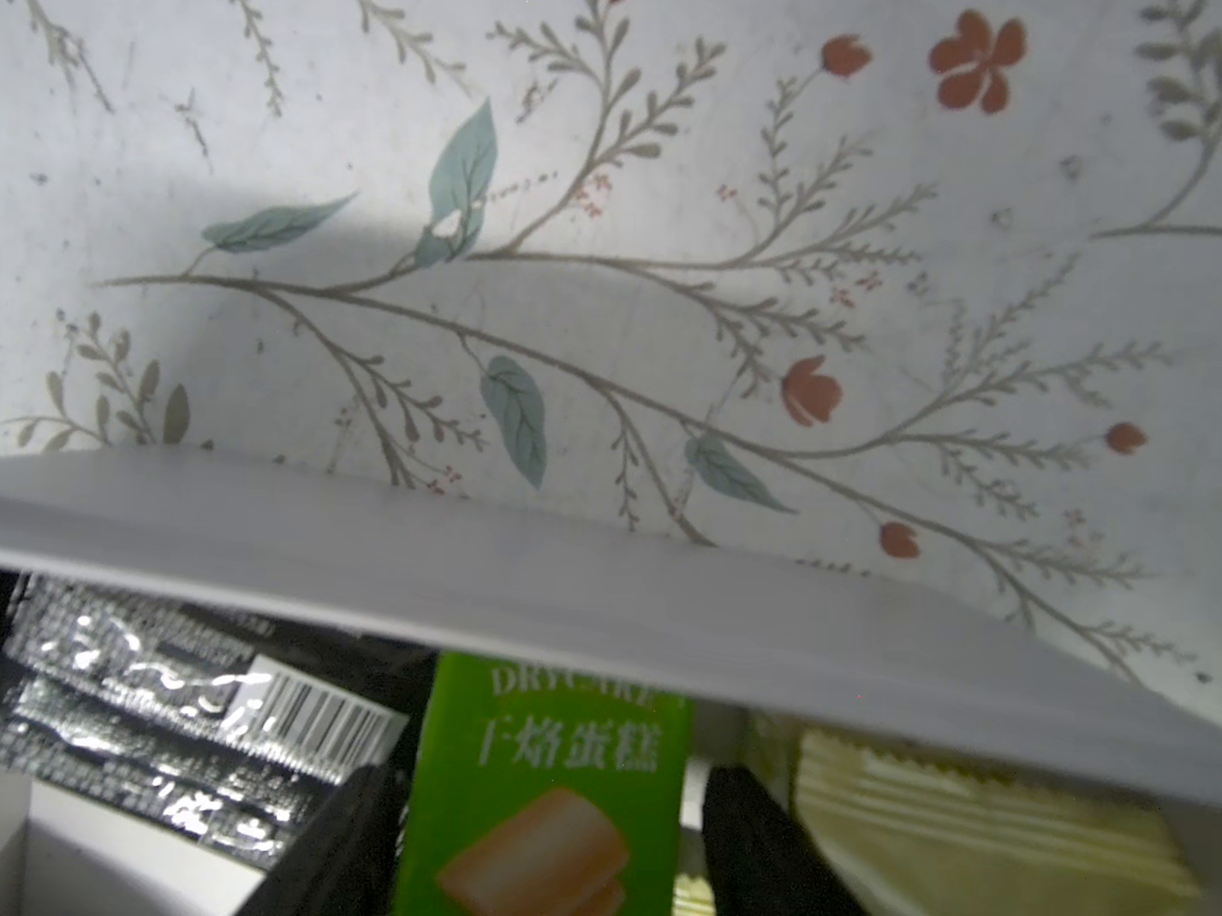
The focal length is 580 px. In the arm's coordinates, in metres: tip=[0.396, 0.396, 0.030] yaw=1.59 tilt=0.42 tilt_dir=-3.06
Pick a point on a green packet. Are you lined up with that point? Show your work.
Green packet: pixel (544, 908)
Going straight down, the gripper lands at: (560, 796)
Offset right in the image ≈ -0.002 m
Offset up in the image ≈ -0.004 m
Image right, in the arm's axes = (cos(yaw), sin(yaw)) = (cos(1.59), sin(1.59)) = (-0.019, 1.000)
Image up, in the arm's axes = (-sin(yaw), cos(yaw)) = (-1.000, -0.019)
Move = offset right * image right + offset up * image up = -0.002 * (-0.019, 1.000) + (-0.004) * (-1.000, -0.019) = (0.004, -0.002) m
New position = tip + move = (0.396, 0.396) + (0.004, -0.002) = (0.400, 0.394) m
Length of the move = sqrt(0.004^2 + (-0.002)^2) = 0.004 m
Lined up (within 0.02 m)? 0.004 < 0.02, so yes
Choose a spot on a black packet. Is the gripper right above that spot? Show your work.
Black packet: pixel (196, 716)
Going straight down, the gripper lands at: (560, 796)
Offset right in the image ≈ -0.067 m
Offset up in the image ≈ 0.007 m
Image right, in the arm's axes = (cos(yaw), sin(yaw)) = (cos(1.59), sin(1.59)) = (-0.019, 1.000)
Image up, in the arm's axes = (-sin(yaw), cos(yaw)) = (-1.000, -0.019)
Move = offset right * image right + offset up * image up = -0.067 * (-0.019, 1.000) + 0.007 * (-1.000, -0.019) = (-0.006, -0.067) m
New position = tip + move = (0.396, 0.396) + (-0.006, -0.067) = (0.390, 0.329) m
Length of the move = sqrt((-0.006)^2 + (-0.067)^2) = 0.067 m
Lined up (within 0.02 m)? 0.067 >= 0.02, so no
